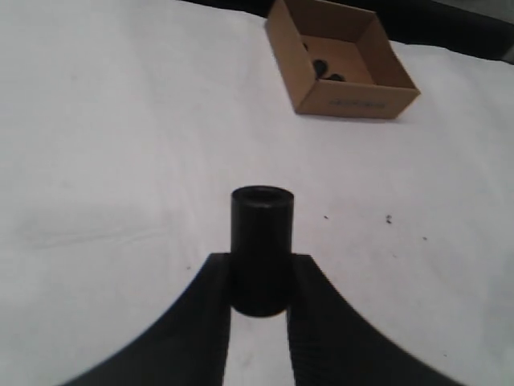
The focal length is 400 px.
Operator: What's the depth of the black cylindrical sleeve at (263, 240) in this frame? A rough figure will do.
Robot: 11 centimetres
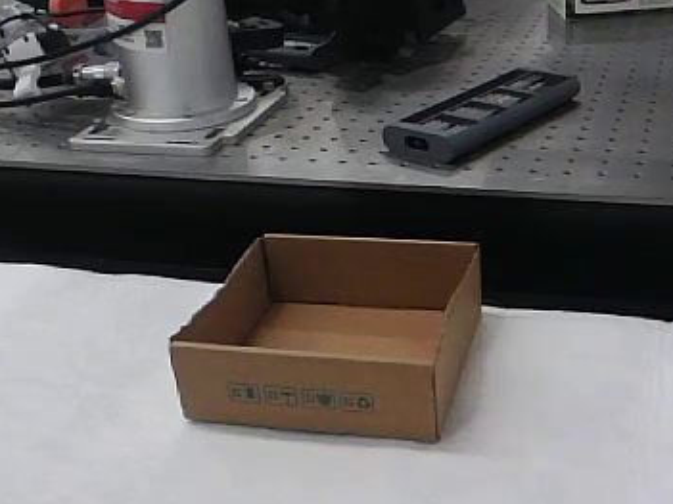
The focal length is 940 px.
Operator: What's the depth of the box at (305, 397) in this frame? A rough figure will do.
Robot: 51 centimetres
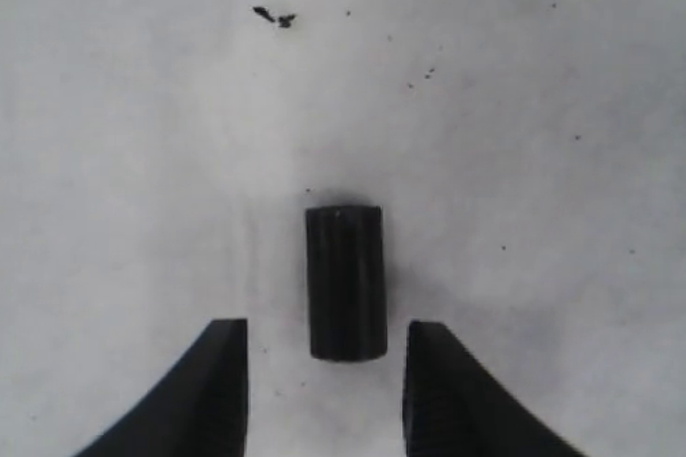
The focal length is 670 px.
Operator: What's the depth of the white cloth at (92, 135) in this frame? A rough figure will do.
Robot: 17 centimetres
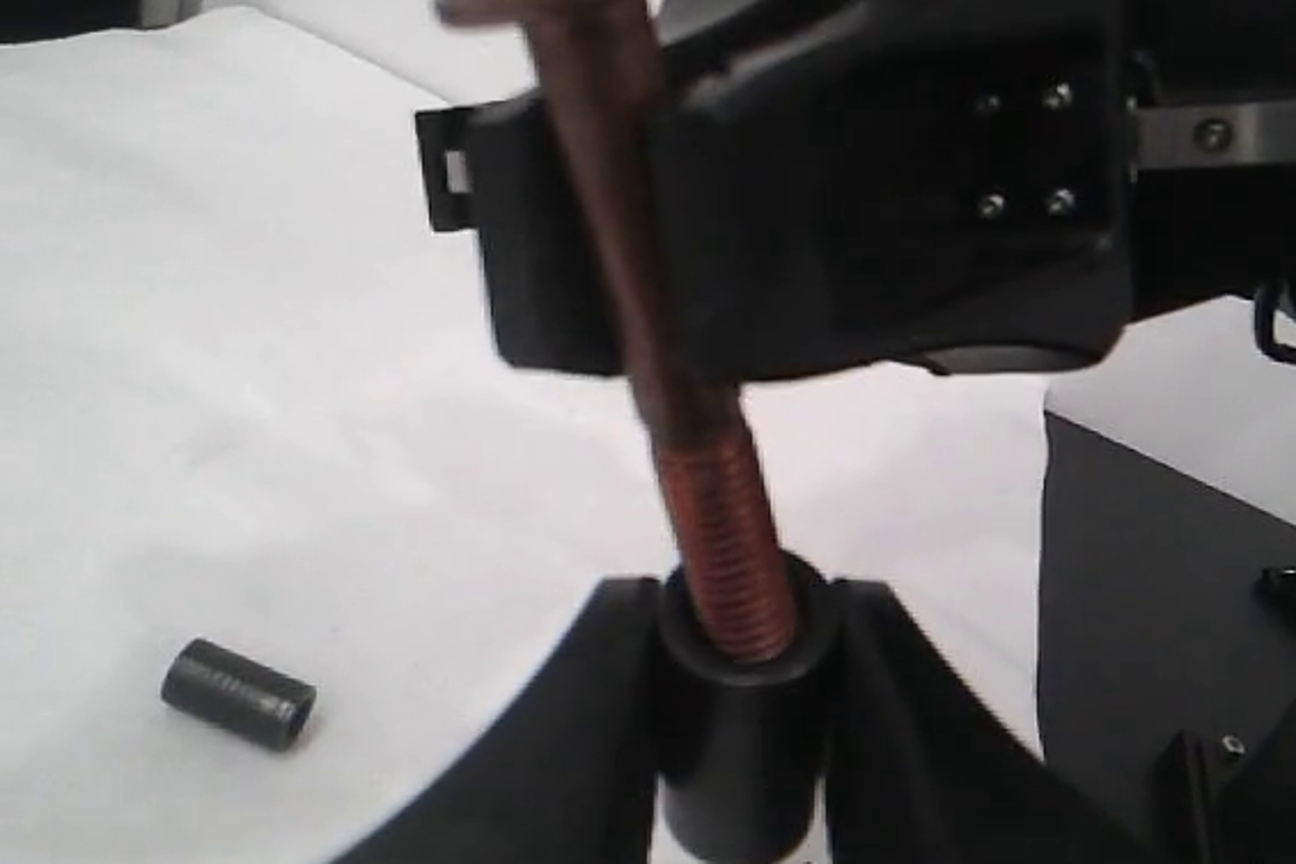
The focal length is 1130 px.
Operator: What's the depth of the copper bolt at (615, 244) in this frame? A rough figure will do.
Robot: 9 centimetres
